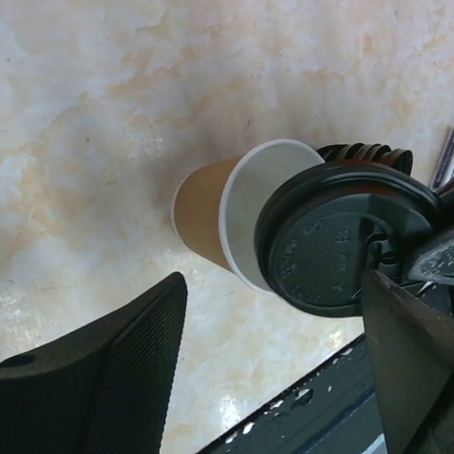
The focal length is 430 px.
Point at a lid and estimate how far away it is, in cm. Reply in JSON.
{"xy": [345, 217], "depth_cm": 18.8}
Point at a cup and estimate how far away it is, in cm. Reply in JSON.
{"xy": [222, 196], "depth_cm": 21.9}
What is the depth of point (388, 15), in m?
0.42
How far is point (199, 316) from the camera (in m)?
0.32
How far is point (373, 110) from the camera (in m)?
0.42
